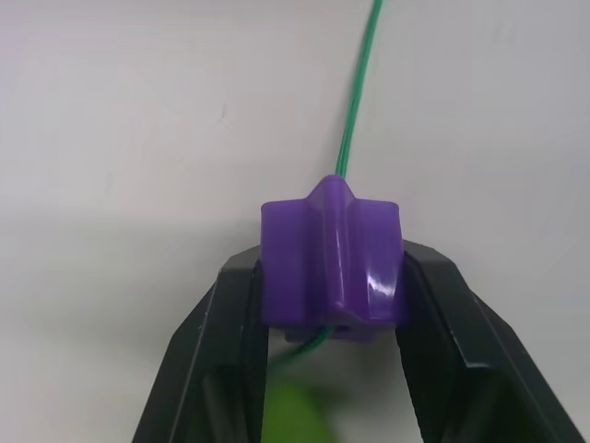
Q: Identify whichever of the purple block located at (333, 263) and the spot at pixel (317, 114) lies farther from the camera.
A: spot at pixel (317, 114)
Q: Checking: how far is the spot at pixel (401, 279) from my camera right now? In centimeters, please. Round it. Number only.
A: 8
Q: Please report the distance between the lens and the spot at pixel (419, 418). In centimeters, please. Round it. Number only.
A: 7
Q: distance from the spot at pixel (464, 294) to the spot at pixel (317, 114)? In centimeters, please. Round it. Number only.
A: 7
